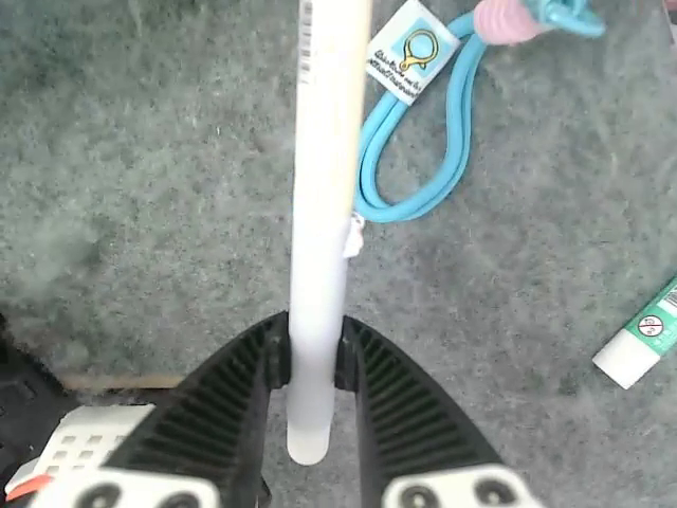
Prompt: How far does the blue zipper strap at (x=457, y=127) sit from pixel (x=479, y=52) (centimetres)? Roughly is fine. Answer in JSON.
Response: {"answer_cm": 3}

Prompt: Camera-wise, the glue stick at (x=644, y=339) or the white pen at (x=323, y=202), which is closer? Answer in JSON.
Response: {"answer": "white pen"}

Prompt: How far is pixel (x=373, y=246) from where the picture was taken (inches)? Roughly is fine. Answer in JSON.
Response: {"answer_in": 8}

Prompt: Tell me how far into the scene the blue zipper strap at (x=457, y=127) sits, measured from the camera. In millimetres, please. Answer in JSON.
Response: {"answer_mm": 197}

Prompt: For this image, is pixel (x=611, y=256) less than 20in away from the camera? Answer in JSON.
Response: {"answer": true}

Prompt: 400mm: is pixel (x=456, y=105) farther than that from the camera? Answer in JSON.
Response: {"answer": false}

